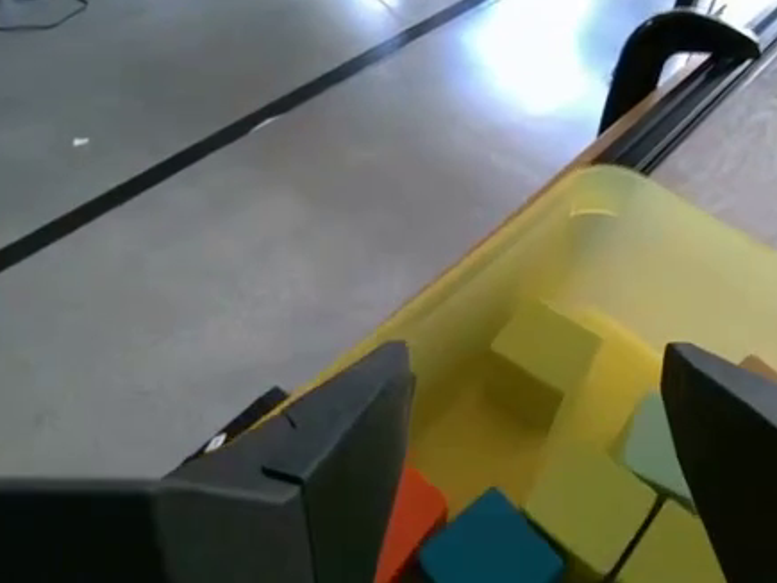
right or left: where does the red block at x=420, y=505 have to go to get to the pale green block at x=588, y=503? Answer: right
With the gripper camera view in mind, would the pale green block at x=588, y=503 be wider than 0.05 metres? Answer: no
Measured from the camera's view, what's the offset of the pale green block at x=588, y=503 from the blue block at x=488, y=551 in left/right, up/down and forward/back? In m, please. Answer: right by 0.029, up by 0.010 and forward by 0.009
